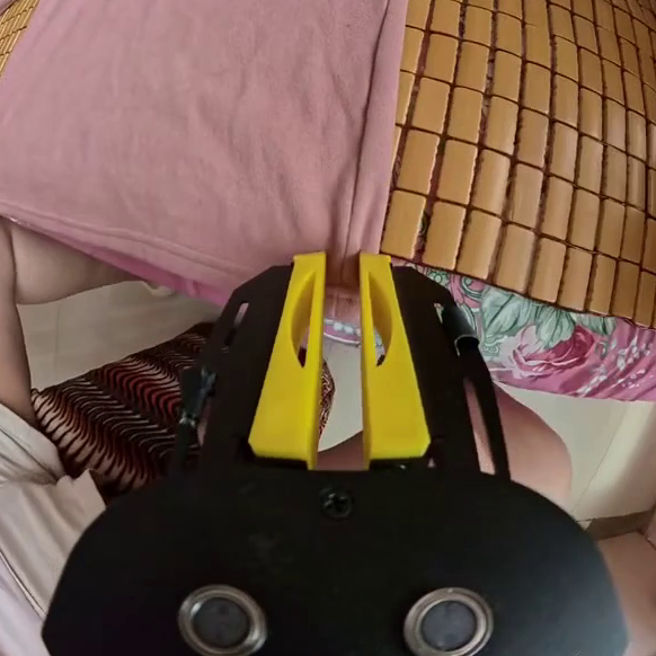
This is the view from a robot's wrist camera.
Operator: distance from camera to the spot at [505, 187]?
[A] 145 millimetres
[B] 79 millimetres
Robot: A
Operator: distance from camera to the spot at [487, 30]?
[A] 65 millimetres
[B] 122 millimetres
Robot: B
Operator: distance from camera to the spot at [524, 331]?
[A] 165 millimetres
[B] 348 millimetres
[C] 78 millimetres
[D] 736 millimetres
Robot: A
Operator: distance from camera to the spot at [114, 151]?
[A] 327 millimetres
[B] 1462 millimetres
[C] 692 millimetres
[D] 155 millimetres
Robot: D
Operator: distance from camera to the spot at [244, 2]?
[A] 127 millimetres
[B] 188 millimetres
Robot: A
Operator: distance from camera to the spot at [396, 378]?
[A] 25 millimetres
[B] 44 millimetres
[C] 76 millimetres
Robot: C
